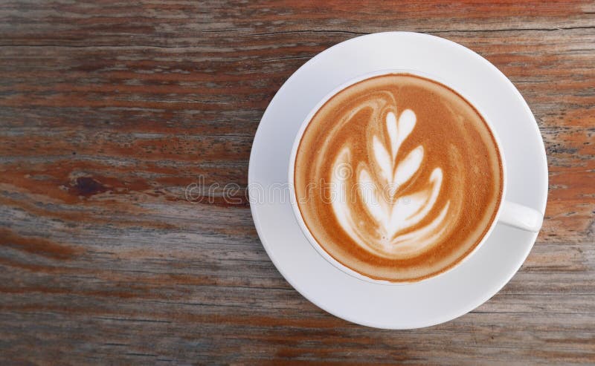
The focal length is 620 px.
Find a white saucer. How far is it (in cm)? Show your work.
Position in the image: (351, 288)
Opposite edges: (351, 319), (442, 38)
Span in pixels = √((442 - 351)² + (319 - 38)²) = 295 px
Real span ≈ 15.9 cm
Distance from the camera = focal length · real span / span in pixels = 620 · 15.9 / 295 = 33.4 cm
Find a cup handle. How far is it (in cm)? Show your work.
Position in the image: (520, 217)
Opposite edges: (501, 210), (542, 223)
Span in pixels = √((542 - 501)² + (223 - 210)²) = 43 px
Real span ≈ 2.1 cm
Distance from the camera = focal length · real span / span in pixels = 620 · 2.1 / 43 = 30.3 cm
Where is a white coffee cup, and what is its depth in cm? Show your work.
Position in the image: (502, 211)
Opposite edges: (290, 156), (542, 216)
Span in pixels = √((542 - 290)² + (216 - 156)²) = 259 px
Real span ≈ 12.6 cm
Distance from the camera = focal length · real span / span in pixels = 620 · 12.6 / 259 = 30.2 cm
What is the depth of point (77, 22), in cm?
38.9
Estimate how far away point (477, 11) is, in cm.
36.9
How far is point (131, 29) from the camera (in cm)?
38.5
